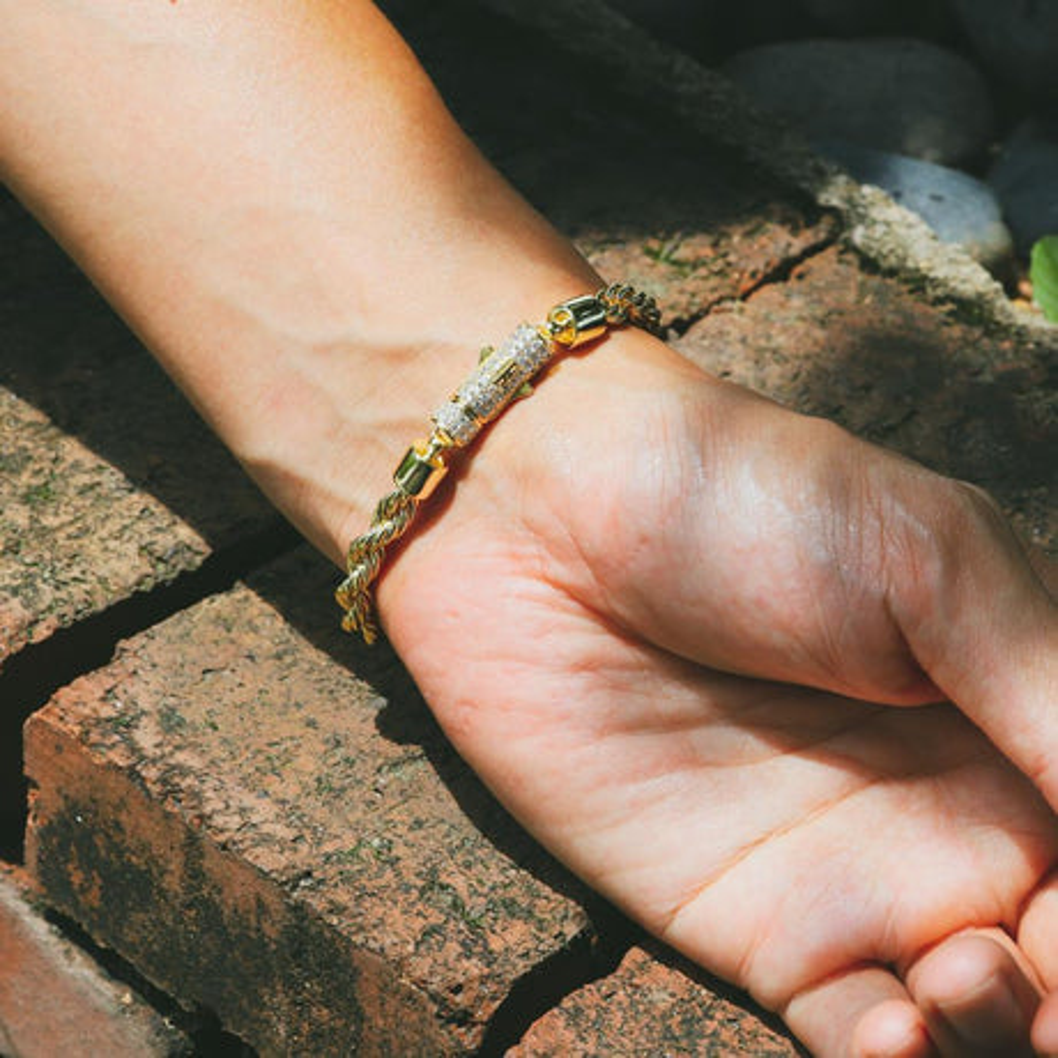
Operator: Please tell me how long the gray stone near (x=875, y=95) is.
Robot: 6.6 centimeters
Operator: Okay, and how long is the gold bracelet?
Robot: 6.4 centimeters
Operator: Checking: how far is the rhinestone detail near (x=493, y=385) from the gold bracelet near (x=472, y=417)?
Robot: 0.6 centimeters
